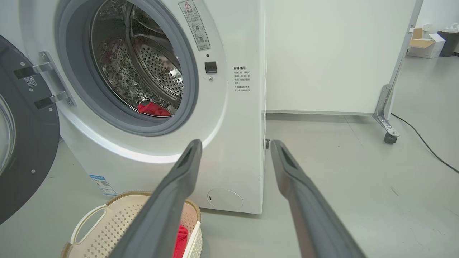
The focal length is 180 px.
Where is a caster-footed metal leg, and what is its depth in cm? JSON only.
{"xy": [392, 133], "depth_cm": 75.9}
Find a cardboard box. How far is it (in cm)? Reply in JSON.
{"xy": [420, 51], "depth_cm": 196.5}
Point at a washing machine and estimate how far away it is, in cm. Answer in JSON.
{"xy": [134, 74], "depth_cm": 70.5}
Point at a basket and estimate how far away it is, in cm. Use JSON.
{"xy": [94, 246], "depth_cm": 42.9}
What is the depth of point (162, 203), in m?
0.068
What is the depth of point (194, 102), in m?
0.373
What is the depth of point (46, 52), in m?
0.369
